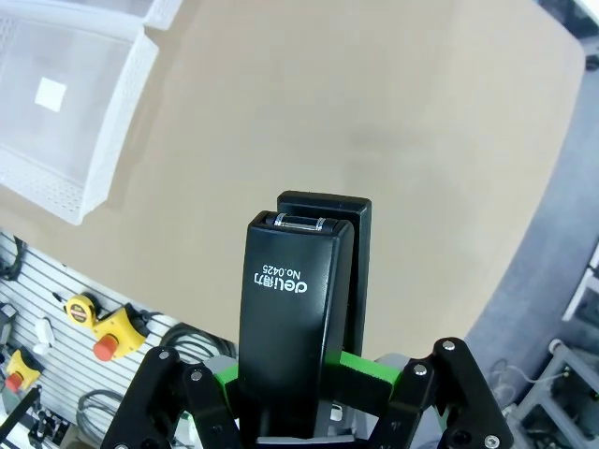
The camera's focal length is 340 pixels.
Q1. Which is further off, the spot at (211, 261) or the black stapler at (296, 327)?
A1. The spot at (211, 261)

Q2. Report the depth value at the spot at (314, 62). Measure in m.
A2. Approximately 0.334 m

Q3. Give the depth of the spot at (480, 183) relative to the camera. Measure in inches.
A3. Approximately 14.7 in

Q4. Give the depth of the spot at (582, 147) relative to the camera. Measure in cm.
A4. Approximately 126.8 cm

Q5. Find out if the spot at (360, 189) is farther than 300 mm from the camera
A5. Yes

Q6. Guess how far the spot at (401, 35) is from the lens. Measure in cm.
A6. Approximately 32.4 cm

